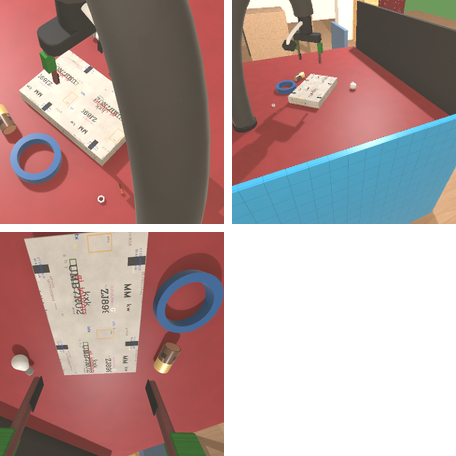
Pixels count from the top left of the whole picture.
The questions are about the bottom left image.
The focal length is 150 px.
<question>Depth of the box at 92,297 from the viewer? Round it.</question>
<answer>About 23 centimeters</answer>
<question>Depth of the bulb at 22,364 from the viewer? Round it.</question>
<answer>About 31 centimeters</answer>
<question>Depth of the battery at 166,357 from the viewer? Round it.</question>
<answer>About 32 centimeters</answer>
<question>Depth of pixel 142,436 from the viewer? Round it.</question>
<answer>About 58 centimeters</answer>
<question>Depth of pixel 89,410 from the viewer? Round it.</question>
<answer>About 47 centimeters</answer>
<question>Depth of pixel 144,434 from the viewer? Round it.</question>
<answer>About 57 centimeters</answer>
